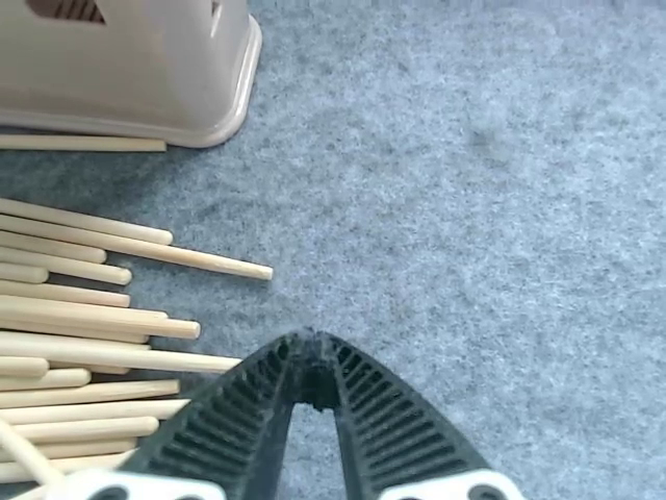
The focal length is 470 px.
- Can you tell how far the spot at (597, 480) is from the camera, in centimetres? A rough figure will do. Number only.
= 15
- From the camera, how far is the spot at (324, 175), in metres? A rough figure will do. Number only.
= 0.18
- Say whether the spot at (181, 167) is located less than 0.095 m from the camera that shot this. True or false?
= False.
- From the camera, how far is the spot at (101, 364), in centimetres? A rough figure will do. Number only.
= 15
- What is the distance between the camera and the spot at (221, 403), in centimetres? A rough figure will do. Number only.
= 10
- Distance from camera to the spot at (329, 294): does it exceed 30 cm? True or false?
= False.
